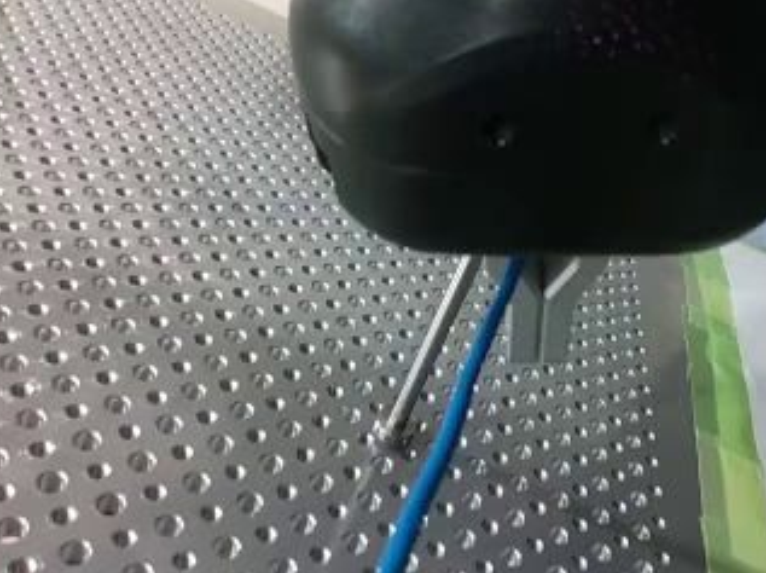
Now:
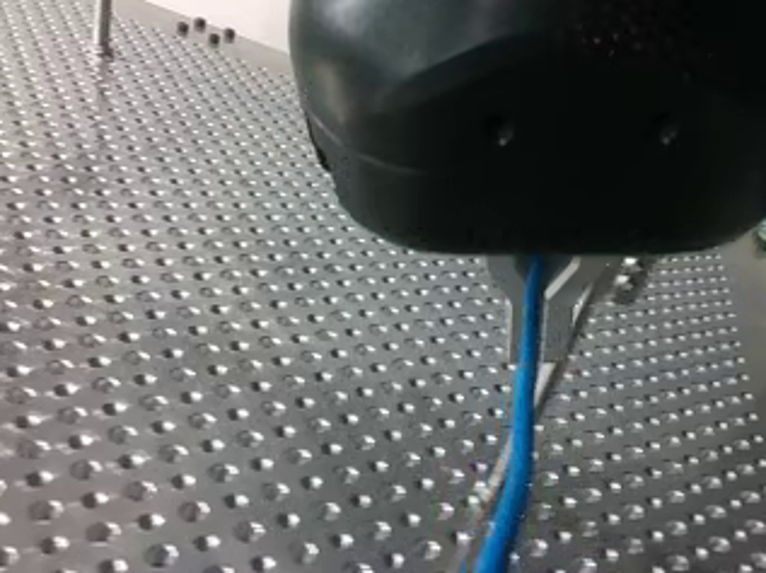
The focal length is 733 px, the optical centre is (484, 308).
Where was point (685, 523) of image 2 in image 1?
[567, 463]
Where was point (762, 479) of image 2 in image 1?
[646, 426]
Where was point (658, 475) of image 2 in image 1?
[548, 419]
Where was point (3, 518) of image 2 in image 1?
out of view
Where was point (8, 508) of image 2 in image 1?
out of view
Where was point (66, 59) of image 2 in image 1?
out of view
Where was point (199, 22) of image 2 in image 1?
out of view
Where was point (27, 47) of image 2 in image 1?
out of view
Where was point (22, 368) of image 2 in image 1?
out of view
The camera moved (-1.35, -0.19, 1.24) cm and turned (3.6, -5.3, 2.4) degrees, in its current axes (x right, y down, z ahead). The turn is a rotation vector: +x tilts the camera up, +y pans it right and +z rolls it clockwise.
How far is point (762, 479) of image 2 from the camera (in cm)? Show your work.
In image 1: (646, 426)
Lens distortion: small
Without the rotation = (646, 426) rotated by (-3.6, 5.3, -2.4) degrees = (727, 469)
Parallax in x = 727 - 762 = -35 px
Pixels from centre = 727 - 484 = 243 px
Depth = (focal length * move right - pixels from centre * move ahead) / parallax = (733 * (-1.35) - 243 * 1.24) / (-35) = (-989.55 - 301.32) / (-35) = -1290.87 / (-35) = 36.9 cm
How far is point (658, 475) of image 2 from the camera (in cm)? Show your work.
In image 1: (548, 419)
Lens distortion: small
Without the rotation = (548, 419) rotated by (-3.6, 5.3, -2.4) degrees = (624, 464)
Parallax in x = 624 - 658 = -34 px
Pixels from centre = 624 - 484 = 140 px
Depth = (focal length * move right - pixels from centre * move ahead) / parallax = (733 * (-1.35) - 140 * 1.24) / (-34) = (-989.55 - 173.6) / (-34) = -1163.15 / (-34) = 34.2 cm
